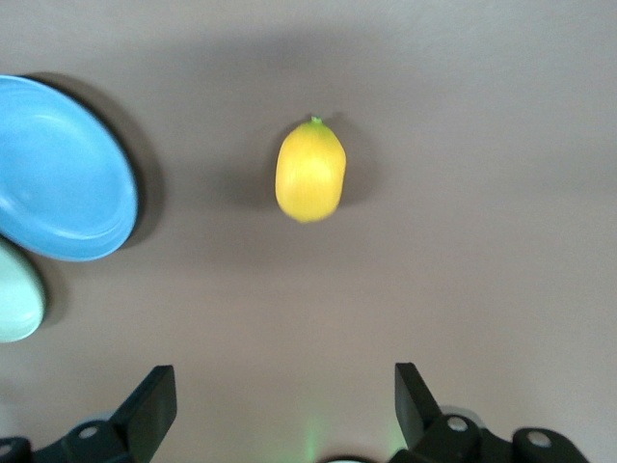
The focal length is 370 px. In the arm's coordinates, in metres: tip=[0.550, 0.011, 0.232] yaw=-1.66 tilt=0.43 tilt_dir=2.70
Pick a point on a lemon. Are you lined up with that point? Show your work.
Lemon: at (311, 163)
Spot straight below the gripper: (328, 200)
Gap right in the picture ≈ -0.013 m
Gap up in the picture ≈ 0.033 m
Picture right, in the arm's axes = (cos(yaw), sin(yaw)) = (cos(-1.66), sin(-1.66)) = (-0.089, -0.996)
Picture up, in the arm's axes = (-sin(yaw), cos(yaw)) = (0.996, -0.089)
Move = gap right × picture right + gap up × picture up = -0.013 × (-0.089, -0.996) + 0.033 × (0.996, -0.089) = (0.034, 0.010) m
Goal = tip + move = (0.550, 0.011) + (0.034, 0.010) = (0.584, 0.021) m
Distance to move = √(0.034² + 0.010²) = 0.035 m
Lined up (within 0.02 m)? 0.035 ≥ 0.02, so no
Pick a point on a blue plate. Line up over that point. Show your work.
Blue plate: at (67, 182)
Spot straight below the gripper: (328, 200)
Gap right in the picture ≈ -0.289 m
Gap up in the picture ≈ -0.018 m (as if seen from straight overhead; perspective puts the point's pixel above the landing spot)
Picture right, in the arm's axes = (cos(yaw), sin(yaw)) = (cos(-1.66), sin(-1.66)) = (-0.089, -0.996)
Picture up, in the arm's axes = (-sin(yaw), cos(yaw)) = (0.996, -0.089)
Move = gap right × picture right + gap up × picture up = -0.289 × (-0.089, -0.996) + (-0.018) × (0.996, -0.089) = (0.008, 0.289) m
Goal = tip + move = (0.550, 0.011) + (0.008, 0.289) = (0.558, 0.300) m
Distance to move = √(0.008² + 0.289²) = 0.289 m
Lined up to begin with (within 0.02 m)? 0.289 ≥ 0.02, so no
